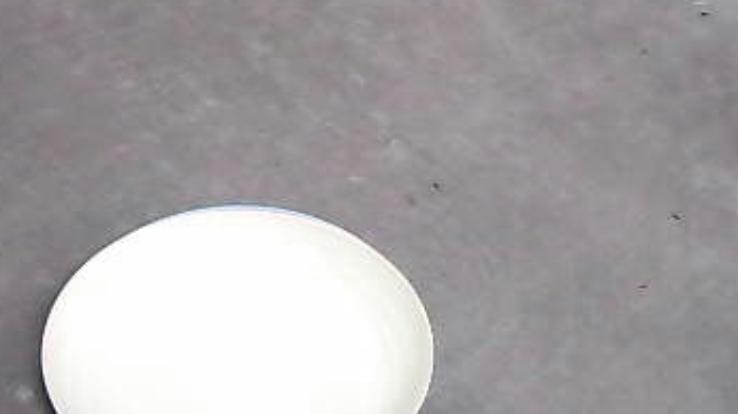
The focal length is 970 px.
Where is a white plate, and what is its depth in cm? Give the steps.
Position in the image: (237, 357)
Edges: (43, 359), (431, 359)
Size in pixels = 431 - 43 = 388 px
Real size ≈ 20.7 cm
Distance = focal length * real size / size in pixels = 970 * 20.7 / 388 = 51.8 cm
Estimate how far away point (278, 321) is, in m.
0.552
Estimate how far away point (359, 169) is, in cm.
65.1
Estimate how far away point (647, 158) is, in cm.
70.0
